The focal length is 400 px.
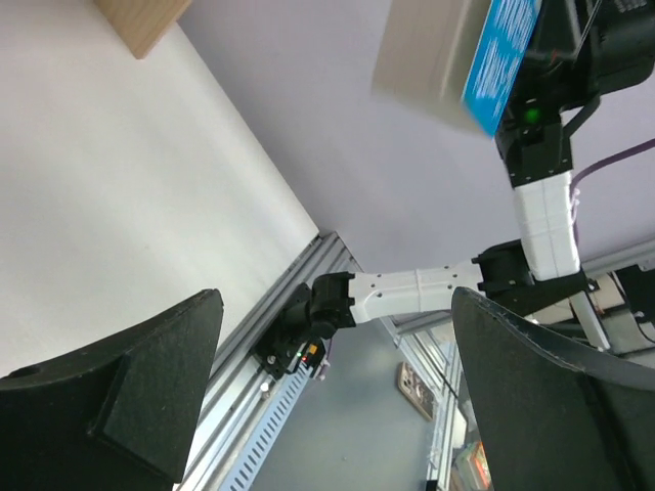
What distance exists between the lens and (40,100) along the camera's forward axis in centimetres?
50.6

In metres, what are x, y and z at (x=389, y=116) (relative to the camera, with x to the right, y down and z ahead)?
(0.112, -0.257, 0.789)

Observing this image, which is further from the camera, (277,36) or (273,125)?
(273,125)

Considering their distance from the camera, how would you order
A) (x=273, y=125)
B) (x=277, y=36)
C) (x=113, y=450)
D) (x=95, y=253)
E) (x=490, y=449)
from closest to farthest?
(x=113, y=450) < (x=490, y=449) < (x=95, y=253) < (x=277, y=36) < (x=273, y=125)

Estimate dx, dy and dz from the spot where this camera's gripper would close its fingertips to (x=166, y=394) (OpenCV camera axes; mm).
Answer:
(-43, 19, -48)

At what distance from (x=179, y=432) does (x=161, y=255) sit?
49.2cm

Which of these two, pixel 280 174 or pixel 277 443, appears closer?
pixel 277 443

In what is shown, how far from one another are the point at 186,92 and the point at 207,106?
0.046m

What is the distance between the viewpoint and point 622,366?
7.5 cm

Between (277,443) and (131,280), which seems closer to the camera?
(131,280)

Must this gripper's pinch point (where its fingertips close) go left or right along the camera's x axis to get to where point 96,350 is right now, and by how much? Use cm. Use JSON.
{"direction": "left", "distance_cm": 5.3}

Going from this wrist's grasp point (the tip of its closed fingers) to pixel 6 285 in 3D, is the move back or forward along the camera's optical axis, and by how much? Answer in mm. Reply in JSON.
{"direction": "forward", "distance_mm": 253}

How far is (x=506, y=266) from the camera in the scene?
0.543 metres

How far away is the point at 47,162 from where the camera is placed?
1.583ft

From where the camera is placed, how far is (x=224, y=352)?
58.3cm

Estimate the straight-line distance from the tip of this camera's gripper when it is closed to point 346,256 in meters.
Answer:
0.804

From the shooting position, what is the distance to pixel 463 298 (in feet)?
0.444

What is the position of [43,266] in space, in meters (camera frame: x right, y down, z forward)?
(-0.319, 0.022, 0.435)

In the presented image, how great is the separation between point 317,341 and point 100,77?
55.6 cm

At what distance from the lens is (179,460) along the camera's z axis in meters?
0.110

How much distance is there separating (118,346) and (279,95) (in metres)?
0.823

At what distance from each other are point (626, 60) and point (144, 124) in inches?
24.26

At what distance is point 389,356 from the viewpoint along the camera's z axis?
0.927 m

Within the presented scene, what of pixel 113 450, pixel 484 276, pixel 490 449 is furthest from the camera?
pixel 484 276

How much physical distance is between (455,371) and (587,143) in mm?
707

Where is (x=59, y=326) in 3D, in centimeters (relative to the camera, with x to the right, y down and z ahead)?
(-29.4, 8.7, 42.6)

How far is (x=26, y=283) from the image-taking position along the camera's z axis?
41.6cm
